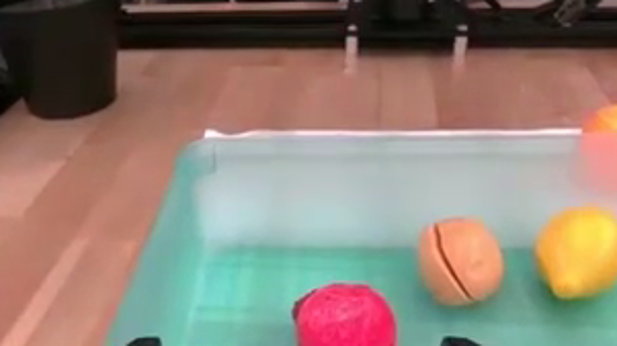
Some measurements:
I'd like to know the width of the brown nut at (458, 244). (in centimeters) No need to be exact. Around 4 cm, I'd say.
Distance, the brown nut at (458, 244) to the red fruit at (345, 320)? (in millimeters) They're about 83 mm apart.
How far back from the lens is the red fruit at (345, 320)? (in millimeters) Estimated at 275 mm.
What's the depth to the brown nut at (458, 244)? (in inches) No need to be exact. Approximately 13 in.
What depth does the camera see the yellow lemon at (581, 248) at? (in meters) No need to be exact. Estimated at 0.32 m.
